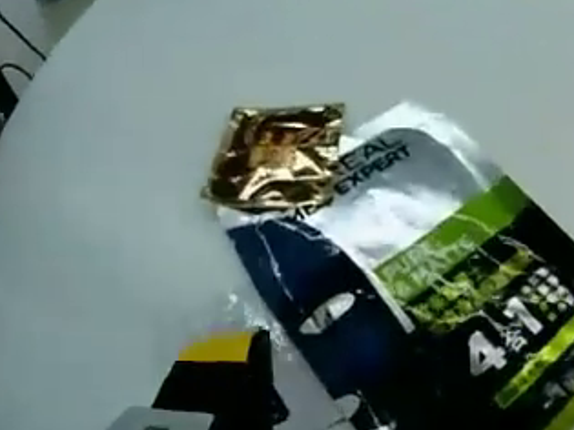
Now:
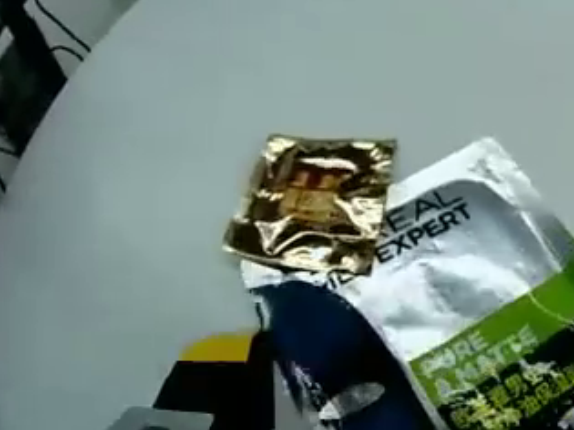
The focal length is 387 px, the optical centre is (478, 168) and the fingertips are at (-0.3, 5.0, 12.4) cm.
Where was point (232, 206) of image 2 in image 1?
[207, 167]
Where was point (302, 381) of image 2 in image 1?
[284, 304]
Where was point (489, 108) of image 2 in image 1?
[424, 76]
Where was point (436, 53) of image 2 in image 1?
[372, 34]
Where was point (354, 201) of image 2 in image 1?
[313, 150]
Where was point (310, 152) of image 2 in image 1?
[271, 118]
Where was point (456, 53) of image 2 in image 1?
[389, 33]
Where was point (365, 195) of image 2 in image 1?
[322, 145]
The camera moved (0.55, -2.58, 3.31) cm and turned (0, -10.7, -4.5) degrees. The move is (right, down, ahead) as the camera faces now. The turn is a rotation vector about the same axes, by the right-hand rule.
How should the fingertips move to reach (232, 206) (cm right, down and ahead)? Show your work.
Same point in image 1: (207, 167)
Lens distortion: too large to triangulate
Depth by eye ≈ 14.2 cm
Right of the camera ≈ -10.6 cm
Down from the camera ≈ 1.7 cm
From the fingertips = (right, down, depth) − fingertips = (-10.6, 1.7, 14.2) − (-0.3, 5.0, 12.4) = (-10.3, -3.3, 1.8) cm
Between the fingers? no
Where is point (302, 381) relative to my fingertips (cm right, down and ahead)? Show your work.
Same point in image 1: (284, 304)
Lens distortion: too large to triangulate
Depth by eye ≈ 10.6 cm
Right of the camera ≈ -5.9 cm
Down from the camera ≈ 7.2 cm
From the fingertips = (right, down, depth) − fingertips = (-5.9, 7.2, 10.6) − (-0.3, 5.0, 12.4) = (-5.6, 2.2, -1.8) cm
Between the fingers? no
